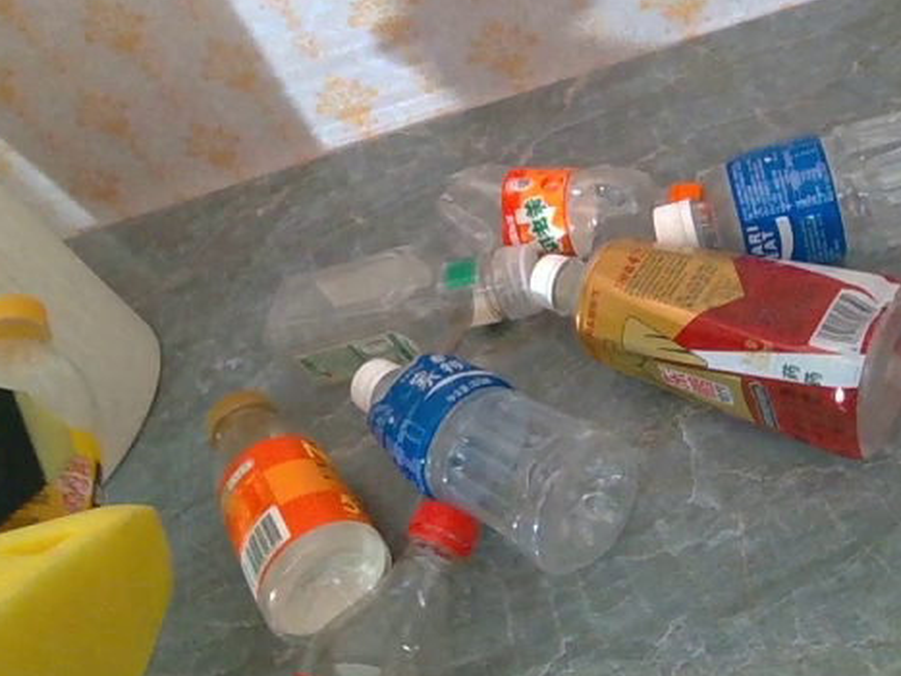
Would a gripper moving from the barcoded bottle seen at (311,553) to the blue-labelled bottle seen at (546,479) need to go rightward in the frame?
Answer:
Yes
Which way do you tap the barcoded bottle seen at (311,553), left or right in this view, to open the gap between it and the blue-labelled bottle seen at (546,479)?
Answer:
Left
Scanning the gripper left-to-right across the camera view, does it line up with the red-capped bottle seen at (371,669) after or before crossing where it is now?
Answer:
Before
